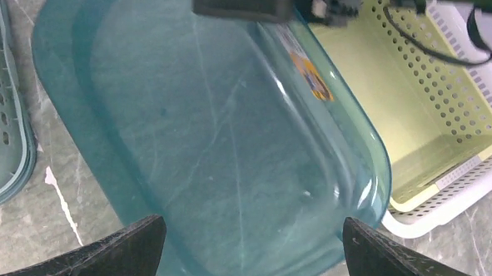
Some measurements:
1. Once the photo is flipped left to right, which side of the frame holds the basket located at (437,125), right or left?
left
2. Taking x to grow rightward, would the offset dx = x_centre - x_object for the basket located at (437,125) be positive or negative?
negative
